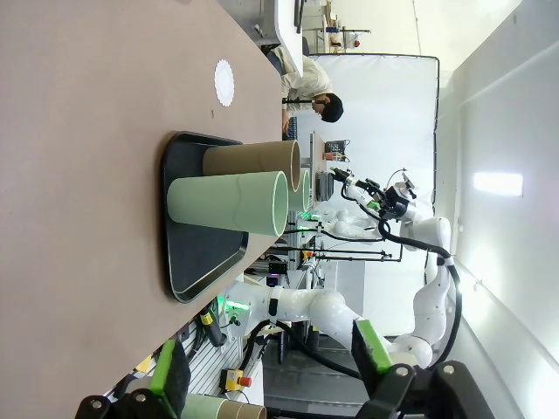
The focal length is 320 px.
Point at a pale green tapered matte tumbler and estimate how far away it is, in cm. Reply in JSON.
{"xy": [247, 201], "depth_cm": 37.0}
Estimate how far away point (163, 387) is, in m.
0.09
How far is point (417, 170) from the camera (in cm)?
315.9
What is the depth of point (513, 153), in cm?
229.2
